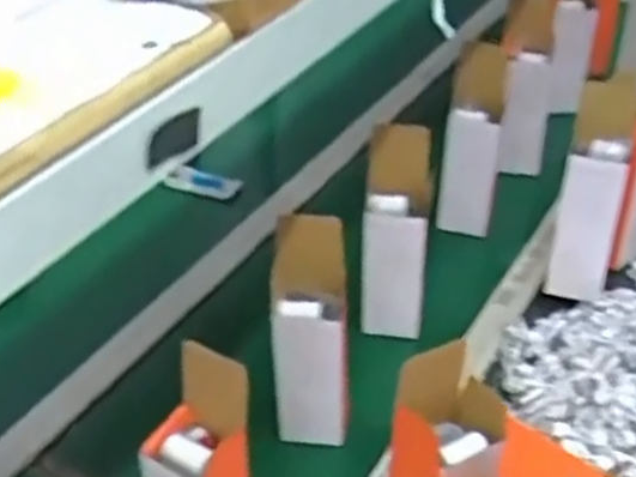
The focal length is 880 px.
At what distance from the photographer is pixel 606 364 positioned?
3.011 feet

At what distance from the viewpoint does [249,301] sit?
1.049 metres

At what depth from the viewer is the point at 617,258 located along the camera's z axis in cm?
112.9

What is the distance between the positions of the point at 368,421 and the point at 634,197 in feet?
1.396

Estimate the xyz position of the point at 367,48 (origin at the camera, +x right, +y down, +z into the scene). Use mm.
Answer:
(67, -261, 1205)

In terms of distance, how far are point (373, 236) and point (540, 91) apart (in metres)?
0.610

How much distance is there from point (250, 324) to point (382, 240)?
0.206 metres

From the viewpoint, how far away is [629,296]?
1.039 metres

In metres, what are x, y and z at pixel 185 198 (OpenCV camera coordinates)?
(-0.193, -0.058, 1.275)

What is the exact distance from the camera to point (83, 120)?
358 mm

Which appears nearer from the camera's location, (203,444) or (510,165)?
(203,444)

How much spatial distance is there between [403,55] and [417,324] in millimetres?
389

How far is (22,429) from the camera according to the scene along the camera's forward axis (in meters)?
0.920

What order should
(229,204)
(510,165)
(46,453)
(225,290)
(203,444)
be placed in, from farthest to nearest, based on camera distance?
(510,165), (229,204), (225,290), (46,453), (203,444)

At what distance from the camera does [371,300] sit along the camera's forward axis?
3.346ft

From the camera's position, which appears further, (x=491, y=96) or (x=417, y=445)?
(x=491, y=96)

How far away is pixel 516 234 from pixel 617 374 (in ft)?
1.875

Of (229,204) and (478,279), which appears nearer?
(478,279)

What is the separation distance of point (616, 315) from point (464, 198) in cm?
29.1

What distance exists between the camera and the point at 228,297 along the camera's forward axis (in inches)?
41.24

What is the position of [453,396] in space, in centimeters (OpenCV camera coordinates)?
(10.6, 12.3, 68.3)

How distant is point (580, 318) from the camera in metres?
1.010

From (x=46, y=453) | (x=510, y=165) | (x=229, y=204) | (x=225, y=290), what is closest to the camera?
(x=46, y=453)
